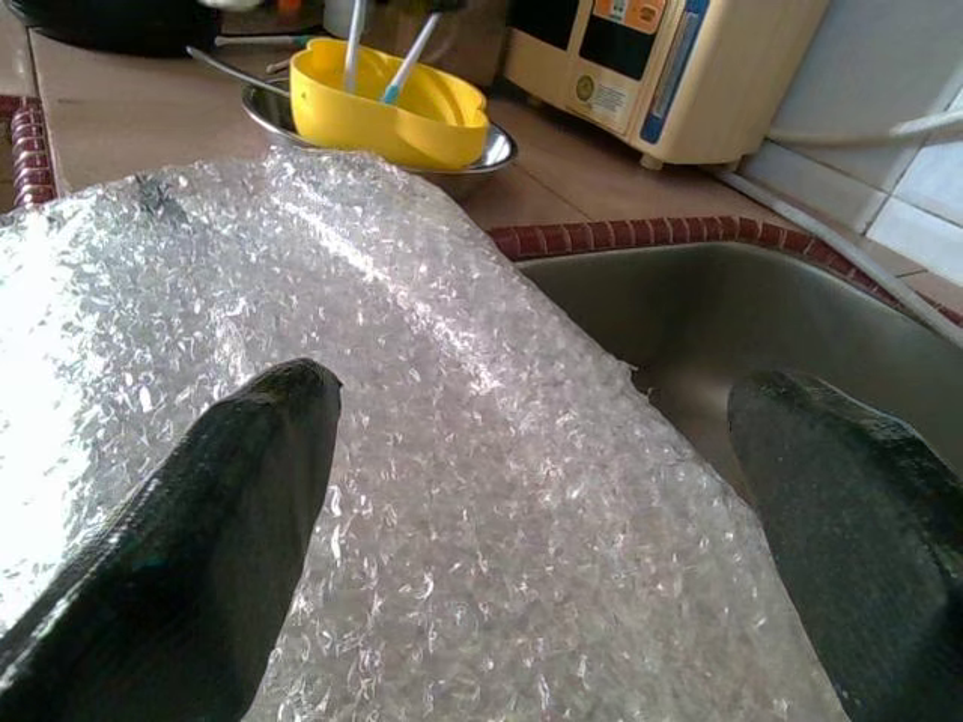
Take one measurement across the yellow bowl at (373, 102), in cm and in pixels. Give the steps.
Physical size ≈ 10.3 cm
Edges: (291, 83), (487, 130)
Size in the image = √((487 − 291)² + (130 − 83)²) = 202 px
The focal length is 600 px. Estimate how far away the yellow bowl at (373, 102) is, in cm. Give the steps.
Depth = focal length × physical size ÷ size in the image = 600 × 10.3 ÷ 202 = 30.6 cm
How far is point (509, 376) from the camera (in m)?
0.20
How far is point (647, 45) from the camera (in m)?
0.45
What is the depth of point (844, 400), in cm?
8.1
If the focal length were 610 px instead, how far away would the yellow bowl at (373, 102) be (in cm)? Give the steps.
Depth = focal length × physical size ÷ size in the image = 610 × 10.3 ÷ 202 = 31.1 cm
